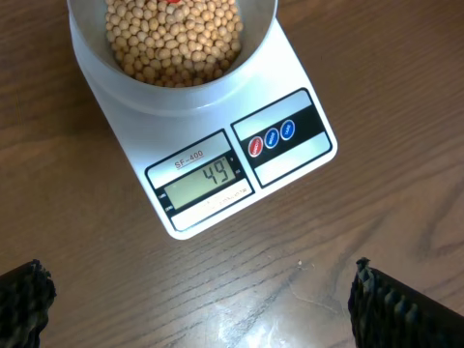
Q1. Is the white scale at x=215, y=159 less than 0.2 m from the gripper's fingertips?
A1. Yes.

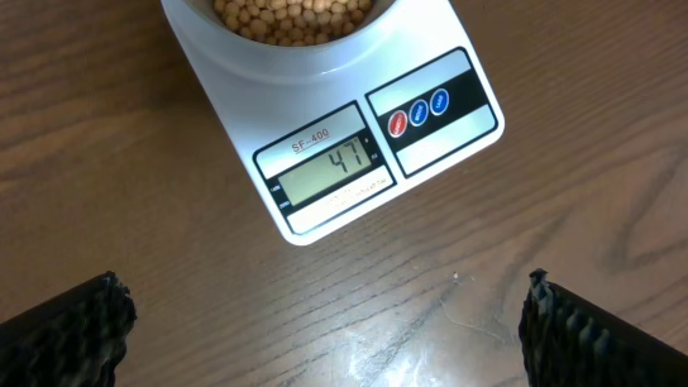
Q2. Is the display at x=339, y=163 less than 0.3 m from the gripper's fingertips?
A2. Yes.

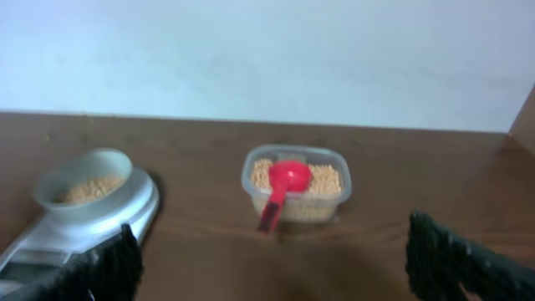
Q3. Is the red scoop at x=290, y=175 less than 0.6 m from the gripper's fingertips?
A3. Yes.

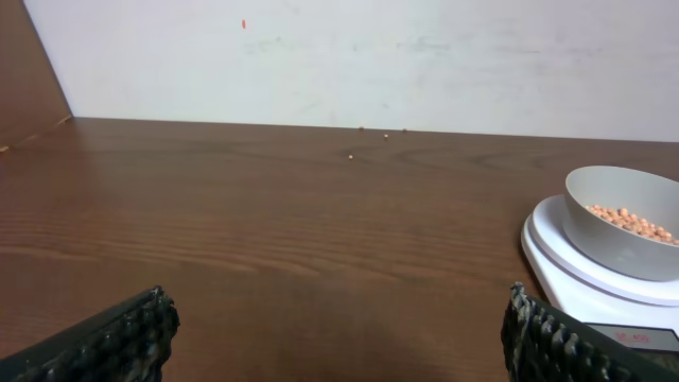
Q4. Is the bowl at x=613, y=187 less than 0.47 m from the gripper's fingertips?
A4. Yes.

